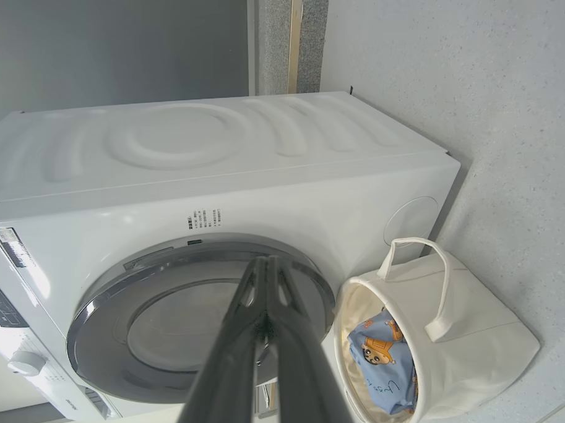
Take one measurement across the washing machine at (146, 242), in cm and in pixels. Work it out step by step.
Physical size ≈ 84.4 cm
Opposite edges: (8, 365), (315, 93)
Apparent size = √((315 - 8)² + (365 - 93)²) = 410 px
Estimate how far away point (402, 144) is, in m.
0.56
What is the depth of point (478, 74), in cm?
49.8
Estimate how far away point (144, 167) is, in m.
0.47
